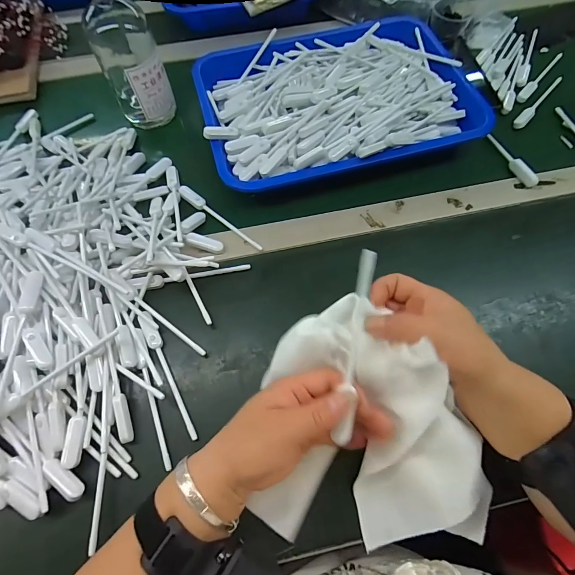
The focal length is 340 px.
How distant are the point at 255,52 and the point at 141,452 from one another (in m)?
0.55

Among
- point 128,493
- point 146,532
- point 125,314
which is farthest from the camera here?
point 125,314

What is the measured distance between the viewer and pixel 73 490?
301 millimetres

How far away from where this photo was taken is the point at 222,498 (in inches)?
9.46

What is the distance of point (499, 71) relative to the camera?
21.38 inches

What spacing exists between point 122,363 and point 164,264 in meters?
0.11

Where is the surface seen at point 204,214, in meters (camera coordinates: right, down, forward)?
(-0.105, -0.092, 0.434)

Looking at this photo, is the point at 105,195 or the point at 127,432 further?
the point at 105,195

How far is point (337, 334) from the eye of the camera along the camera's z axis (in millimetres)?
271

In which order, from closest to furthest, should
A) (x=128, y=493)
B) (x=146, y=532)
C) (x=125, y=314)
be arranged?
1. (x=146, y=532)
2. (x=128, y=493)
3. (x=125, y=314)

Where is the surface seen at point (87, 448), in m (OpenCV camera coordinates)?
(-0.186, 0.149, 0.318)

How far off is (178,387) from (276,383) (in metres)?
0.14

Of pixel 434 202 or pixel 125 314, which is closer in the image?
pixel 125 314

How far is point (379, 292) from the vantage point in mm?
294

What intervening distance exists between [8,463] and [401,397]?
0.35 m

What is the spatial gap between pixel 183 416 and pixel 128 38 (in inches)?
17.83

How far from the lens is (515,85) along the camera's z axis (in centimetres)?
53.9

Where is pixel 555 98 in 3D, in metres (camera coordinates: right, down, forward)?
(0.406, -0.287, 0.526)

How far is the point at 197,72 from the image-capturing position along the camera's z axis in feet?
1.62

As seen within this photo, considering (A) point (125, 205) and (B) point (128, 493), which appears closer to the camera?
(B) point (128, 493)

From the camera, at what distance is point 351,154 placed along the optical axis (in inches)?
17.28

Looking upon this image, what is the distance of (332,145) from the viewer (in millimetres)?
421

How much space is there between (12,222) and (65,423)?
239 millimetres
